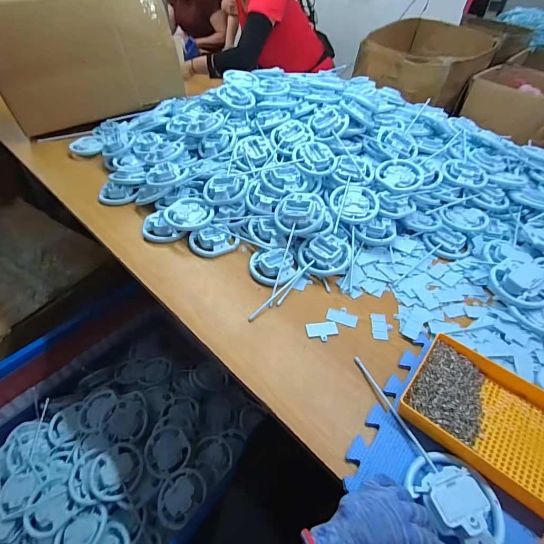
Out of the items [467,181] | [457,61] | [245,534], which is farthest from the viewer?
[457,61]

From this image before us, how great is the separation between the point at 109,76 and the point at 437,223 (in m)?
1.09

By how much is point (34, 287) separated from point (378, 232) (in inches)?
49.78

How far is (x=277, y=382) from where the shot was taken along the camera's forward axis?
53.5 cm

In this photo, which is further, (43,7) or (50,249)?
(50,249)

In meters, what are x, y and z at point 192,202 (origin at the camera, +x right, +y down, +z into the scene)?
(-0.181, -0.161, 0.777)

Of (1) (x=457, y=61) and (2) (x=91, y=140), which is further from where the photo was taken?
(1) (x=457, y=61)

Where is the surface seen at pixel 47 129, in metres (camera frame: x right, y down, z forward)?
(-0.713, -0.456, 1.079)

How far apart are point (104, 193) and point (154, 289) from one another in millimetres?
366

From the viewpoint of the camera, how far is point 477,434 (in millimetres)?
475

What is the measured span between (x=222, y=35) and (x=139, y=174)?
6.266 ft

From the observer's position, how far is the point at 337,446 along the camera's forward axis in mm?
479

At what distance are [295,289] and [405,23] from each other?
1.84 metres

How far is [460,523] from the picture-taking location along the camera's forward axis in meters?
0.40

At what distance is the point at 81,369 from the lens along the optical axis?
43.83 inches

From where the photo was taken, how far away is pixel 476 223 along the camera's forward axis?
30.96 inches

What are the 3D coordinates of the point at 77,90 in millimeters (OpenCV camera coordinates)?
(-614, -578, 1059)

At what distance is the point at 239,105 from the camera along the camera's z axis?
927 millimetres

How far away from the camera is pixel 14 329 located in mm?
1193

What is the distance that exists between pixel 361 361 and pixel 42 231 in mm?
1548

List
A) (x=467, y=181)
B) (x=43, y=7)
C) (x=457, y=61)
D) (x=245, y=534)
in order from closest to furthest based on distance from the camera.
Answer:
1. (x=245, y=534)
2. (x=467, y=181)
3. (x=43, y=7)
4. (x=457, y=61)

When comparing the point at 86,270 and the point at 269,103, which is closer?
the point at 269,103

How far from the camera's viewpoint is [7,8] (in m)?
0.88
